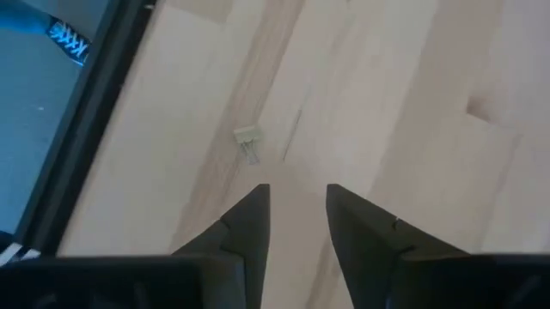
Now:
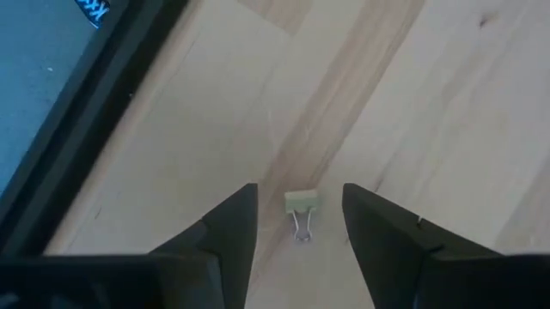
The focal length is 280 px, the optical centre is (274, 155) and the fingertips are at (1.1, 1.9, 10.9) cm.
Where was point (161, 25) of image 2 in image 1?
[133, 40]
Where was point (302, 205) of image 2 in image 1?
[248, 137]
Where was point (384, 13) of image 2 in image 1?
[281, 5]
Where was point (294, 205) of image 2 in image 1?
[243, 138]
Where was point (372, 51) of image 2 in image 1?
[277, 31]
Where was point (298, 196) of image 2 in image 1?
[244, 132]
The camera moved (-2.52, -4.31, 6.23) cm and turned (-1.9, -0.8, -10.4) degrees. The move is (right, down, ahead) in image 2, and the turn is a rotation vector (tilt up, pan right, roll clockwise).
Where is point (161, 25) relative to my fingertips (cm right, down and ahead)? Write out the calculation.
Same point in image 1: (133, 40)
Lens distortion: small, but the parallax is too slight for a reliable depth
Depth by eye ≈ 11.8 cm
Right of the camera = (x - centre x) * depth / focal length = (161 - 274) * 11.8 / 280 = -4.8 cm
Down from the camera = (y - centre y) * depth / focal length = (25 - 155) * 11.8 / 280 = -5.5 cm
From the fingertips = (right, down, depth) - fingertips = (-4.8, -5.5, 11.8) - (1.1, 1.9, 10.9) = (-5.9, -7.4, 0.9) cm
Between the fingers? no
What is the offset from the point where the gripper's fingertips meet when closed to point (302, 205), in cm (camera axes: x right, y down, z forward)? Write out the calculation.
Same point in image 1: (248, 137)
Lens distortion: small
Corrected for the turn = (248, 137) rotated by (1.9, 0.8, 10.4) degrees = (256, 124)
Parallax in y = 124 - 205 = -81 px
Pixels from centre = 124 - 155 = -31 px
Depth = (focal length * move down - pixels from centre * move ahead) / parallax = (280 * (-4.31) - (-31) * 6.23) / (-81) = (-1206.8 - (-193.13)) / (-81) = -1013.67 / (-81) = 12.5 cm
Right of the camera = (x - centre x) * depth / focal length = (302 - 274) * 12.5 / 280 = 1.2 cm
Down from the camera = (y - centre y) * depth / focal length = (205 - 155) * 12.5 / 280 = 2.2 cm
From the fingertips = (right, down, depth) - fingertips = (1.2, 2.2, 12.5) - (1.1, 1.9, 10.9) = (0.1, 0.3, 1.6) cm
Between the fingers? maybe
